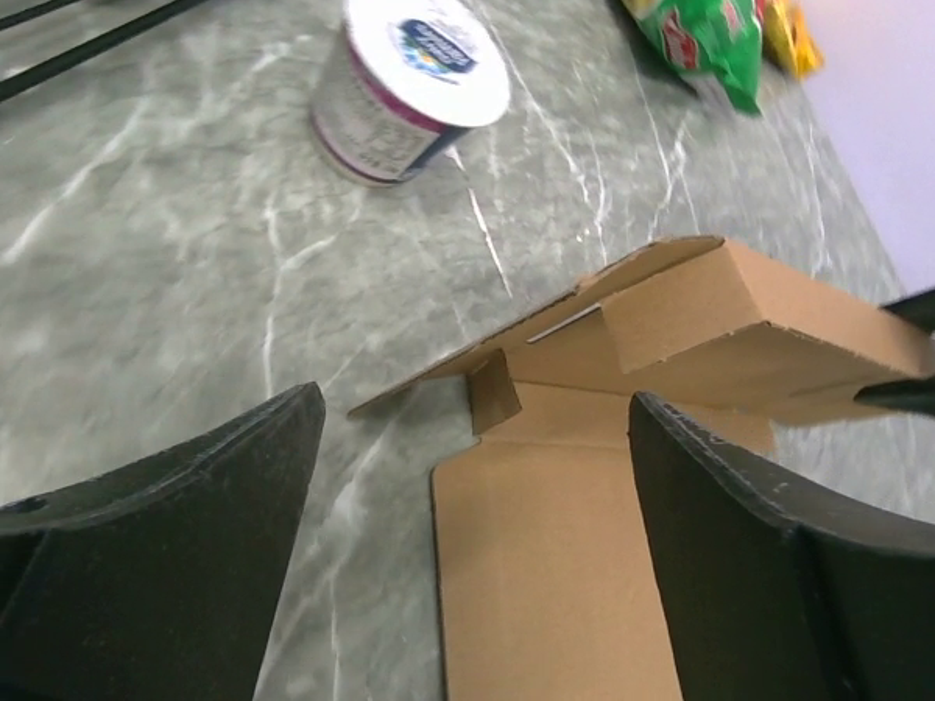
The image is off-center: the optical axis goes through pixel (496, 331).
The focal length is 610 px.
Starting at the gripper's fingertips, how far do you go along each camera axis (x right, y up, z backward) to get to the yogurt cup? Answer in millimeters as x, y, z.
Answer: [-24, 110, -72]
